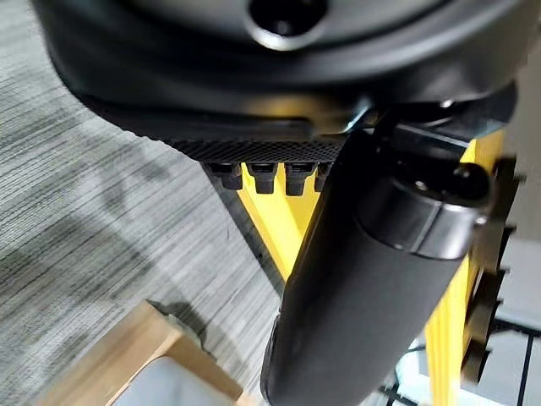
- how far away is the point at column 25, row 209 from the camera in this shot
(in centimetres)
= 46.5
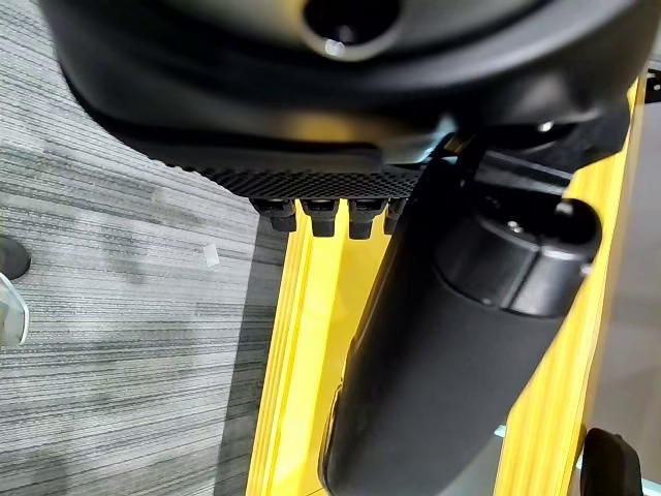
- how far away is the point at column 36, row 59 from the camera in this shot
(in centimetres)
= 40.4
